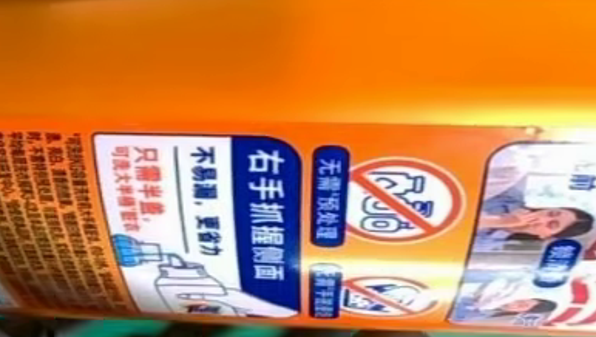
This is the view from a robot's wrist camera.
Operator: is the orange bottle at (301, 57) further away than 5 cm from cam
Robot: yep
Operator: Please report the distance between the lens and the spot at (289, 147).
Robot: Close to 9.4 cm.
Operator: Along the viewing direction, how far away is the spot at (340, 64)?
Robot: It's roughly 9.3 cm from the lens.
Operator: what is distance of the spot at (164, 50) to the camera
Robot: Its depth is about 9.1 cm.
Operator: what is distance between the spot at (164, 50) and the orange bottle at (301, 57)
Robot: Best guess: 1.9 cm.
